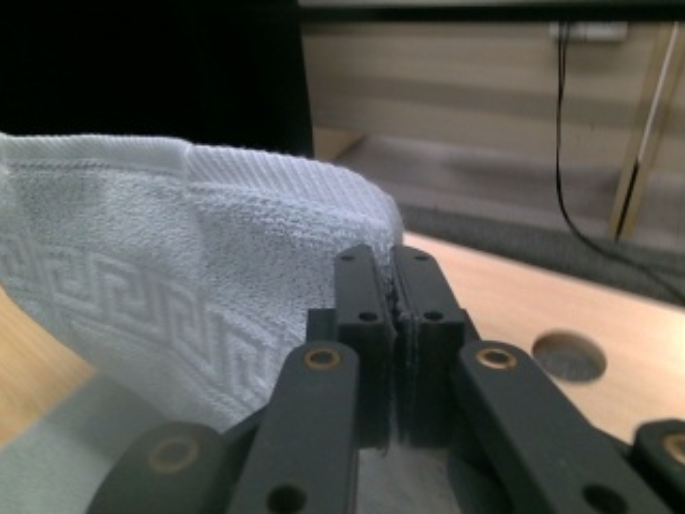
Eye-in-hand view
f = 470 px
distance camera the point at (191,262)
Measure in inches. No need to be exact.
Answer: About 7 inches
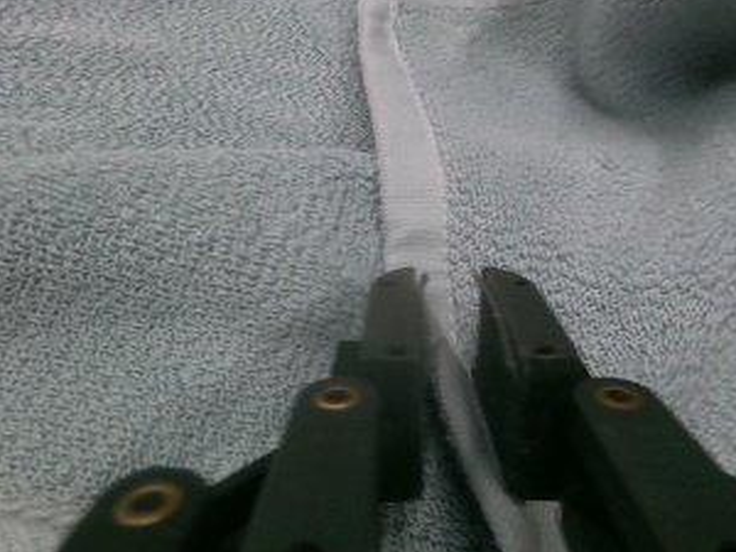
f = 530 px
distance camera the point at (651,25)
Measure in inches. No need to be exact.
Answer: About 6 inches
